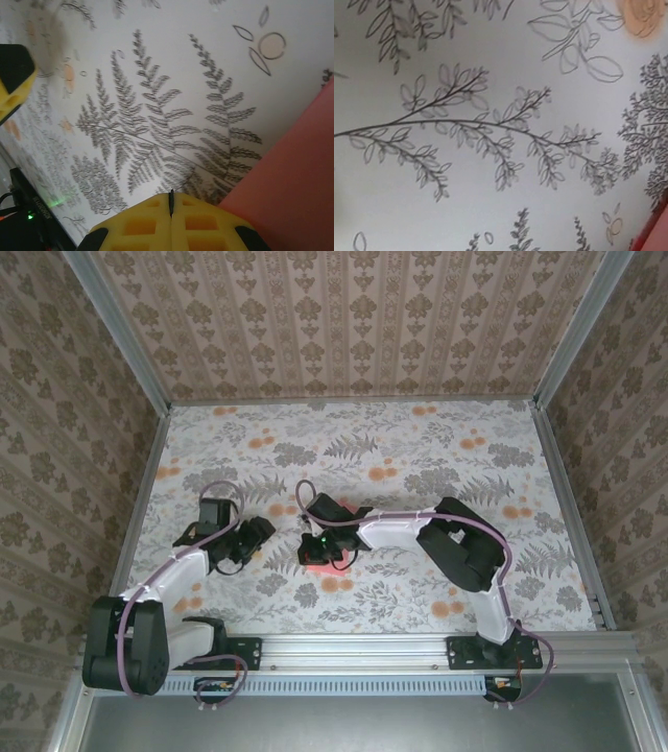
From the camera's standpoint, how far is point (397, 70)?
0.358 feet

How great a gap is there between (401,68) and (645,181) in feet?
0.408

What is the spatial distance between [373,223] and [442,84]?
4.0 cm

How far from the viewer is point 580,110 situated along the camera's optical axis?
6.09 inches

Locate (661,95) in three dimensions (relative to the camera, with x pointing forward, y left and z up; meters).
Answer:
(0.184, -0.066, 0.012)

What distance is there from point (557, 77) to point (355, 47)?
0.220 ft

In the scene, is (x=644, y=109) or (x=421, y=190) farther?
(x=644, y=109)

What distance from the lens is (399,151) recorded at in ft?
0.376

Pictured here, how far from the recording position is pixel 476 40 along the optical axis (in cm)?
12.2

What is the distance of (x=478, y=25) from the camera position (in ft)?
0.398

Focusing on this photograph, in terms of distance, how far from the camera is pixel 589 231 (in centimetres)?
17.4

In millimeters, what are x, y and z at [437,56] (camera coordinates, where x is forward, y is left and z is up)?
(115, 16, 18)

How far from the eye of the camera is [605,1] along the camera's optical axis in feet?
0.493

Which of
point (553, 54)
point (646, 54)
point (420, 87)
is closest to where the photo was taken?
point (420, 87)

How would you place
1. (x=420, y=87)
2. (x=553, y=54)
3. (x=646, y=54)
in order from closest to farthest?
(x=420, y=87)
(x=553, y=54)
(x=646, y=54)

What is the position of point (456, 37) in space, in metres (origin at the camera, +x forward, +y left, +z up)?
(0.118, 0.012, 0.023)

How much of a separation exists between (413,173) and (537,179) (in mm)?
48

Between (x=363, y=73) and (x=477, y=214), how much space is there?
5.7 centimetres

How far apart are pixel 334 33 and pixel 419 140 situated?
3.5cm

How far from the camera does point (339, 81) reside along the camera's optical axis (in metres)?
0.101

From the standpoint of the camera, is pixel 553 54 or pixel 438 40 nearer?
pixel 438 40

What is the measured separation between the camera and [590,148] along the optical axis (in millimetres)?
163

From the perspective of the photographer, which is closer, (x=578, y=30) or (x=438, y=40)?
(x=438, y=40)
